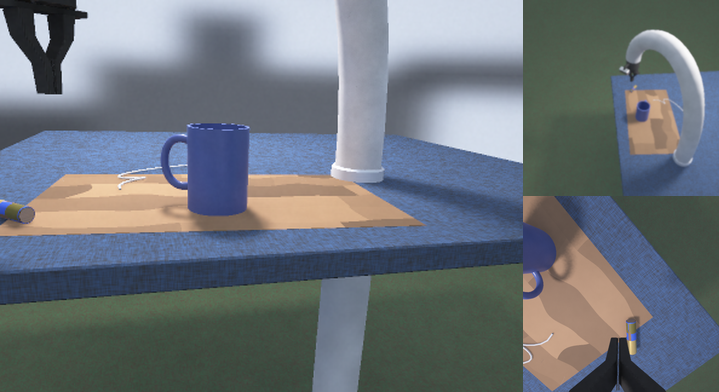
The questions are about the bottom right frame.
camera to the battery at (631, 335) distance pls 0.241 metres
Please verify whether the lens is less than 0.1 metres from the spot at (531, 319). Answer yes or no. No
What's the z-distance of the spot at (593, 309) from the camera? 0.251 metres
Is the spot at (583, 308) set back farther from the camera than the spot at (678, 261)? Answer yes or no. No
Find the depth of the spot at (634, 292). 0.243 metres
